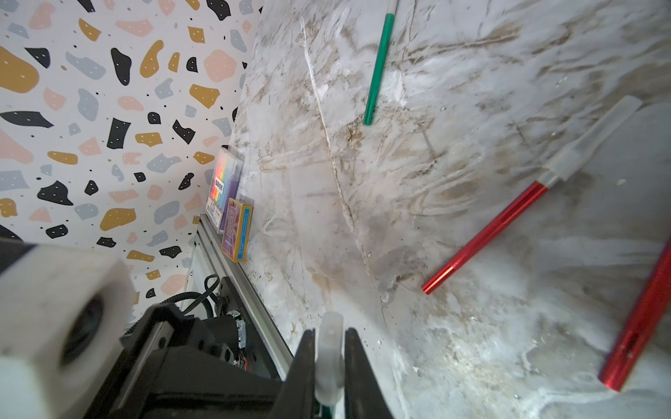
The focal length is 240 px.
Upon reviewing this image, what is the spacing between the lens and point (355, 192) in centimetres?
23.2

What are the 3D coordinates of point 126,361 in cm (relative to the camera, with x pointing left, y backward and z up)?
(9.7, -11.2, -6.8)

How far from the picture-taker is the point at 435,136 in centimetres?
18.0

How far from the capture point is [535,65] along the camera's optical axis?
0.463 ft

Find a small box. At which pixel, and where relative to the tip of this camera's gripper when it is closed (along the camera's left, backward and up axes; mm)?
(238,232), offset (149, -282, 14)

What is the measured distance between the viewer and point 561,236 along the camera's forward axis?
0.127 m

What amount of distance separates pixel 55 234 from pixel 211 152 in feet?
1.006

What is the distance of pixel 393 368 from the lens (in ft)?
0.614

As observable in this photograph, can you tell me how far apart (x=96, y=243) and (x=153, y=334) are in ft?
1.682

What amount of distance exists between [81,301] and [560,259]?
19.9 cm

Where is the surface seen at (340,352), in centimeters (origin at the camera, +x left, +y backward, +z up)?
(-0.3, -7.3, -4.2)

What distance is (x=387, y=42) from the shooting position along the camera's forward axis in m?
0.217

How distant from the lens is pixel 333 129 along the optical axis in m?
0.262

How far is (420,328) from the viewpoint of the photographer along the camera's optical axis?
17.5 centimetres

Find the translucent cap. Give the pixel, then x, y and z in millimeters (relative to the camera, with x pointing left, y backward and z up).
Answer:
(329, 355), at (0, -72, -42)

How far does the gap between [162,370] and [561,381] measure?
19.7 cm

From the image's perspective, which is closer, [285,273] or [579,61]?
[579,61]

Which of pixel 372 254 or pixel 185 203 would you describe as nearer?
pixel 372 254

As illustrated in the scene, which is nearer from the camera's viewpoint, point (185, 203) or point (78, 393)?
point (78, 393)
